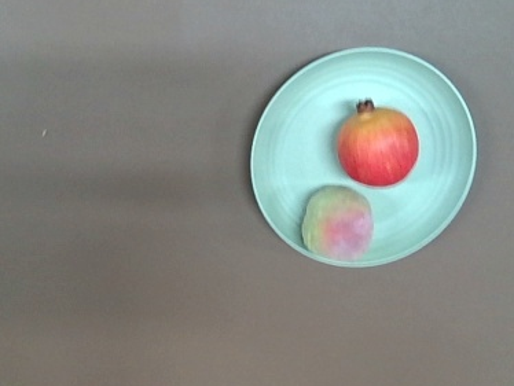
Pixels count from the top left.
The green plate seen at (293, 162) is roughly 8.8 inches across.
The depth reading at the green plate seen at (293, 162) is 21.9 inches.
